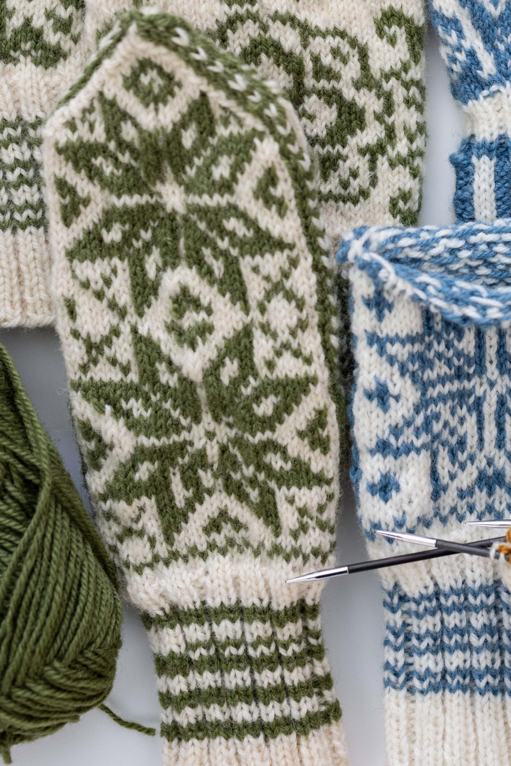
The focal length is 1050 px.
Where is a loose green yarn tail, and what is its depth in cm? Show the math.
Position in the image: (128, 723)
Opposite edges: (99, 708), (154, 734)
Size in the image = sqrt((154 - 99)^2 + (734 - 708)^2) = 61 px
Actual size: about 2.3 cm
Depth = focal length * actual size / size in the image = 1050 * 2.3 / 61 = 39.6 cm
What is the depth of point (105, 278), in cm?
37.5
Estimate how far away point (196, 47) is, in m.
0.35
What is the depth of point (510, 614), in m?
0.39
